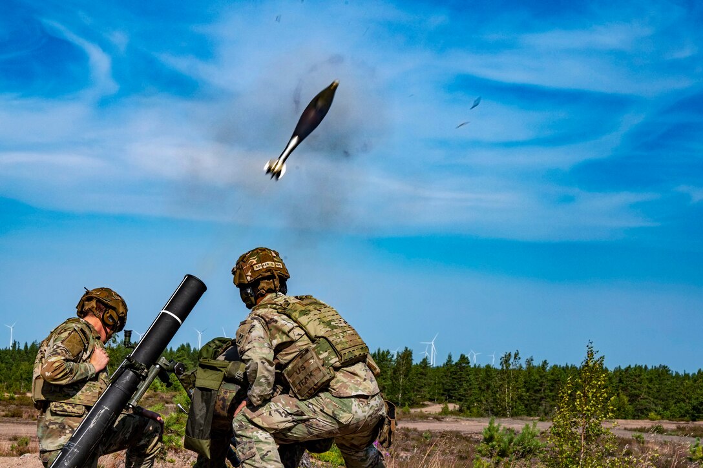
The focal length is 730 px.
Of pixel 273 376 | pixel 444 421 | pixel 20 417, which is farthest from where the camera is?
pixel 444 421

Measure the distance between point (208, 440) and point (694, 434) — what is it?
34.5 m

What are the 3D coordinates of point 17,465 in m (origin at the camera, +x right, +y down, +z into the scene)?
(-5.36, 3.72, 11.71)

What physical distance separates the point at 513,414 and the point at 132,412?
2199 inches

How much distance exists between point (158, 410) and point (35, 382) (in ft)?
24.3

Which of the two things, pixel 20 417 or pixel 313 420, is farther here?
pixel 20 417

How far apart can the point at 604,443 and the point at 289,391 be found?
7.45 meters

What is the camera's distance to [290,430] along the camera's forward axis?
22.6 ft

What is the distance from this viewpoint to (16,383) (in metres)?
57.6

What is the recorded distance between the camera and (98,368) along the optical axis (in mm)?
7625

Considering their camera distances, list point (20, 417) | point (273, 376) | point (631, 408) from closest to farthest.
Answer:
point (273, 376), point (20, 417), point (631, 408)

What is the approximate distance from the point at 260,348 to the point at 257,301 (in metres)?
0.87

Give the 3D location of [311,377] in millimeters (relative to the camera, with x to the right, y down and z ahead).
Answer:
(-373, 1347, 6855)

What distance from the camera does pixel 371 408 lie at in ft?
23.0

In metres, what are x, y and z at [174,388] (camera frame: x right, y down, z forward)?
(-12.35, 10.83, 51.00)

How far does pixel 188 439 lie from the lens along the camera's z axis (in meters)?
7.32

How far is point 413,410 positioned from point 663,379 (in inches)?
963

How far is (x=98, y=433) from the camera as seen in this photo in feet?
23.9

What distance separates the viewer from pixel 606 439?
1218cm

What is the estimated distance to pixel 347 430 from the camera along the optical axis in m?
7.01

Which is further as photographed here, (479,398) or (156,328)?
(479,398)

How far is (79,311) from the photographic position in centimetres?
786

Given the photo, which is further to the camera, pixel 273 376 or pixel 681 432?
pixel 681 432
